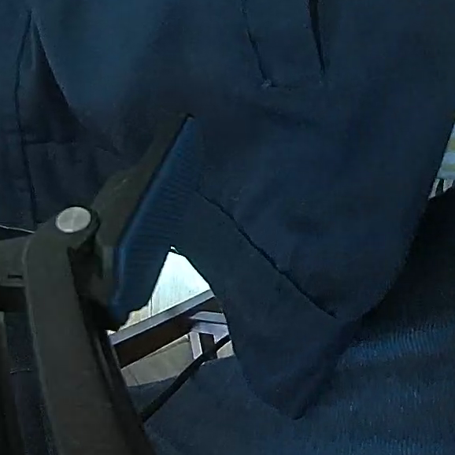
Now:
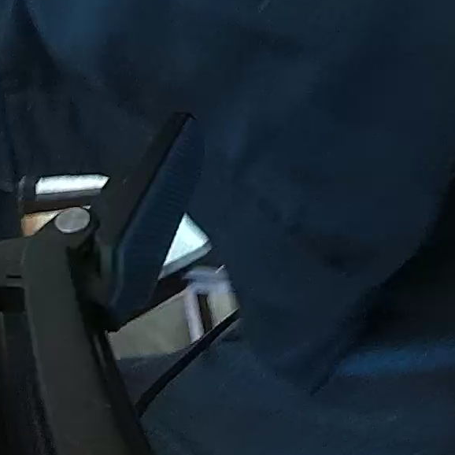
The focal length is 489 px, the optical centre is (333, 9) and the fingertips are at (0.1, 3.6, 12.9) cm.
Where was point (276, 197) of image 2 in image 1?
[277, 246]
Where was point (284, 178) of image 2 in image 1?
[283, 229]
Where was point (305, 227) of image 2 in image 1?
[296, 270]
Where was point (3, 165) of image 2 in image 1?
[24, 212]
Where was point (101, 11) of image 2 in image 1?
[121, 78]
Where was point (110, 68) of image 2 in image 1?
[129, 131]
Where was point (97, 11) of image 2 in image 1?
[117, 77]
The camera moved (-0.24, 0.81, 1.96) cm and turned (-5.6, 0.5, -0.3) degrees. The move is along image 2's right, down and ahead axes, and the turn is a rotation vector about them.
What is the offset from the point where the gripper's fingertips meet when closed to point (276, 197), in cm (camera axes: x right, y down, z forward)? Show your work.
Match in image 1: (277, 246)
Lens distortion: too large to triangulate
Estimated depth ≈ 13.7 cm
Right of the camera ≈ -1.7 cm
Down from the camera ≈ 5.6 cm
From the fingertips = (right, down, depth) − fingertips = (-1.7, 5.6, 13.7) − (0.1, 3.6, 12.9) = (-1.8, 2.0, 0.8) cm
Between the fingers? no
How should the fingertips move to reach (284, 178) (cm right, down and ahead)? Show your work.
Match in image 1: (283, 229)
Lens distortion: too large to triangulate
Estimated depth ≈ 13.6 cm
Right of the camera ≈ -1.4 cm
Down from the camera ≈ 4.9 cm
From the fingertips = (right, down, depth) − fingertips = (-1.4, 4.9, 13.6) − (0.1, 3.6, 12.9) = (-1.5, 1.3, 0.7) cm
Between the fingers? maybe
